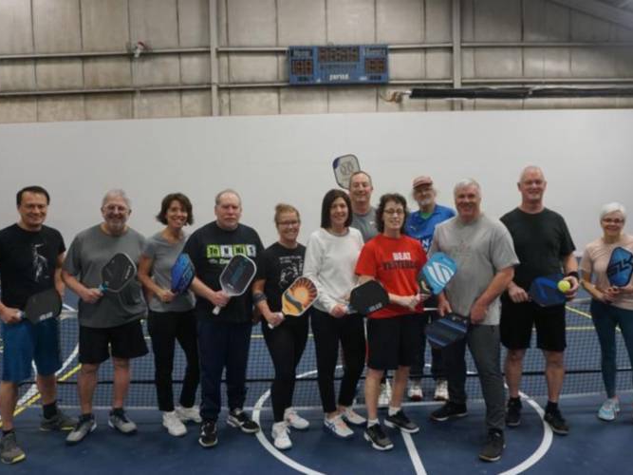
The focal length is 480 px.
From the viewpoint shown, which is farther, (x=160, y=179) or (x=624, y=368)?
(x=160, y=179)

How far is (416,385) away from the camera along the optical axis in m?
5.00

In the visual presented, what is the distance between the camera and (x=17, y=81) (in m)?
14.6

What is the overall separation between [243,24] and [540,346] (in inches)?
518

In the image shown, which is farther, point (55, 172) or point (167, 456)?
point (55, 172)

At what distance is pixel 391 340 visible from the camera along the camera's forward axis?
3956 millimetres

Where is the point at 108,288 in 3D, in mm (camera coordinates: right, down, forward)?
(-1691, 413, 3938)

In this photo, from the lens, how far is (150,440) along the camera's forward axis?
422 cm

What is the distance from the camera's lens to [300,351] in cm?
419

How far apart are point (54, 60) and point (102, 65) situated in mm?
1435

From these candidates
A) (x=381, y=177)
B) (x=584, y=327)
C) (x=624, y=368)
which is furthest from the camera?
(x=381, y=177)

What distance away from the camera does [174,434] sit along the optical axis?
4257 mm

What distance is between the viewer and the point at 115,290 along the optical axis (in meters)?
3.92

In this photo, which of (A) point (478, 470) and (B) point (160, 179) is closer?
(A) point (478, 470)

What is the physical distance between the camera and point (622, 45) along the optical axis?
47.5 feet

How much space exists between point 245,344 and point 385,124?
36.1 ft

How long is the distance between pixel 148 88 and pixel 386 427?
13.2 m

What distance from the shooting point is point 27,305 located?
12.7 ft

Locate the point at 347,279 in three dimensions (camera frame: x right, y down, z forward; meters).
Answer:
(0.26, 0.35, 3.98)

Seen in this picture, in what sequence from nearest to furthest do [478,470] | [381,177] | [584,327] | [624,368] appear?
[478,470] → [624,368] → [584,327] → [381,177]

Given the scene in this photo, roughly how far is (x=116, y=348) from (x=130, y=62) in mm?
12524

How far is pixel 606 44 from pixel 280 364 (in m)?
15.5

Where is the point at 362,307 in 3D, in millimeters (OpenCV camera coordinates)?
(352, 538, 3711)
